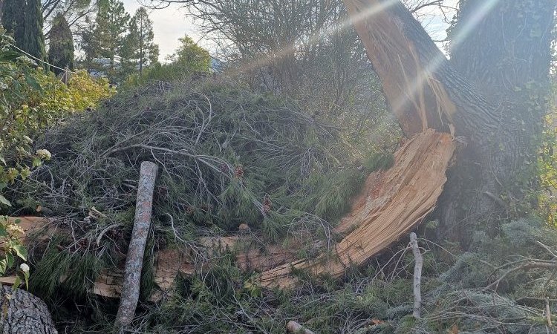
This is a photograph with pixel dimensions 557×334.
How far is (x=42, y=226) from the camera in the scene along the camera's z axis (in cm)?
321

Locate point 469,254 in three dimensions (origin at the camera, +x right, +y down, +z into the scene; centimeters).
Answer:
(126, 57, 290)

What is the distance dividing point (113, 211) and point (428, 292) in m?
2.40

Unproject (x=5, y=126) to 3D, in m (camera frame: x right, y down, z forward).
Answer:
(-1.93, -0.29, 3.12)

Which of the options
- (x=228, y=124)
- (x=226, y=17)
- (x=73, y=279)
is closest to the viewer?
(x=73, y=279)

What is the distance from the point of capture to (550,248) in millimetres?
2732

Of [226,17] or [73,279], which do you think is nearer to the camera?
[73,279]

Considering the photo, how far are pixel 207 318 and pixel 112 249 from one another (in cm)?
90

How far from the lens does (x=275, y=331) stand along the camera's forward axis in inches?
108

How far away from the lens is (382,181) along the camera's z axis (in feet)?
12.3

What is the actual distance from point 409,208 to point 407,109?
980 mm

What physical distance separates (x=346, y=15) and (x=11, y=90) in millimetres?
5530

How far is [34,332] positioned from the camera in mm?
2633

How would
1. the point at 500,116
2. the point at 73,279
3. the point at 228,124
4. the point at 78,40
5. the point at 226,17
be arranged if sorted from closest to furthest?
the point at 73,279 < the point at 500,116 < the point at 228,124 < the point at 226,17 < the point at 78,40

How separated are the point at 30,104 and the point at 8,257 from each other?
3515 millimetres

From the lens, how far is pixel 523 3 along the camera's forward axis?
3.60 metres

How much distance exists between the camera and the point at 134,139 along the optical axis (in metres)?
4.20

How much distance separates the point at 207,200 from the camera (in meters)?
3.88

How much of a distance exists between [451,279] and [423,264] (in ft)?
1.25

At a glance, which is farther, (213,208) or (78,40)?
(78,40)

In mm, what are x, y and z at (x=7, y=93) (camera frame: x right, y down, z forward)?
(-1500, -409, 2445)

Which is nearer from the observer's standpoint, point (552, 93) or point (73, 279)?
point (73, 279)

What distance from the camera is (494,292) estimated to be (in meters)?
2.32
